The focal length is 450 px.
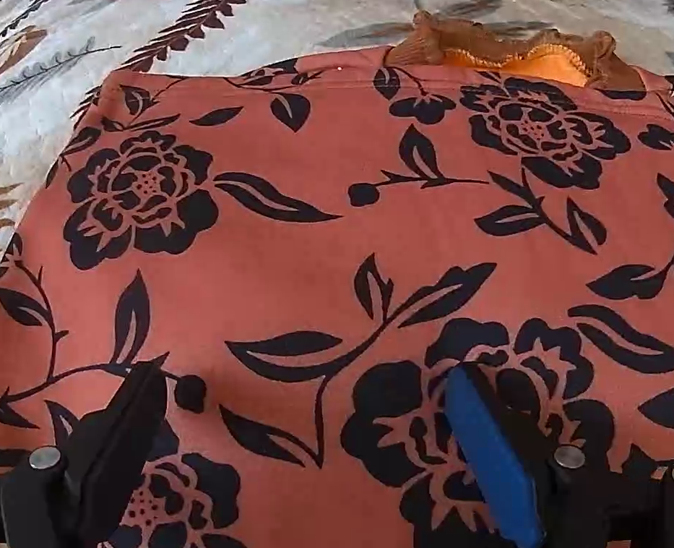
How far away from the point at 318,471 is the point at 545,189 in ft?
0.402

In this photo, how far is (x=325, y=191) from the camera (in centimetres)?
15.8

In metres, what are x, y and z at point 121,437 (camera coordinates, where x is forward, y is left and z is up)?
(0.079, 0.043, -0.034)

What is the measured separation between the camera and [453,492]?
9.9 cm

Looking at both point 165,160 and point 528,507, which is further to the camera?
point 165,160

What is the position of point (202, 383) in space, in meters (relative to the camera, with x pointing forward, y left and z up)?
(0.123, 0.039, -0.032)

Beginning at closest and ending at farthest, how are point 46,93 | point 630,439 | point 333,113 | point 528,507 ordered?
point 528,507
point 630,439
point 333,113
point 46,93

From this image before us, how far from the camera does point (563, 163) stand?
0.158 metres

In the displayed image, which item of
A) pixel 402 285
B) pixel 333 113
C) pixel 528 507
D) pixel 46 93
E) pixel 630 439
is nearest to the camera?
pixel 528 507

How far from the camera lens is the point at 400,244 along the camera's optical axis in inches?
5.59

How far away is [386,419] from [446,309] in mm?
37

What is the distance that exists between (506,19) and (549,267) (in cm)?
23.7

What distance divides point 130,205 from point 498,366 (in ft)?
0.474

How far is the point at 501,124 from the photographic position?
17.2 cm

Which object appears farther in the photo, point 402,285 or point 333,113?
point 333,113

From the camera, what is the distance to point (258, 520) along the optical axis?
0.100 metres

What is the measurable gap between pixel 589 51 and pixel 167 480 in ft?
0.977

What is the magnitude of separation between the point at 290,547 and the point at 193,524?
2.7 cm

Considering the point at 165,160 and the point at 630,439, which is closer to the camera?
the point at 630,439

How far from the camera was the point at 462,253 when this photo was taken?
13.8 centimetres

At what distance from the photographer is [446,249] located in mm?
139

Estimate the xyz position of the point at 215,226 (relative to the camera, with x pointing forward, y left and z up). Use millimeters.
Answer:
(152, 43, 17)

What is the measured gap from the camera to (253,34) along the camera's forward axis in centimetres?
28.6
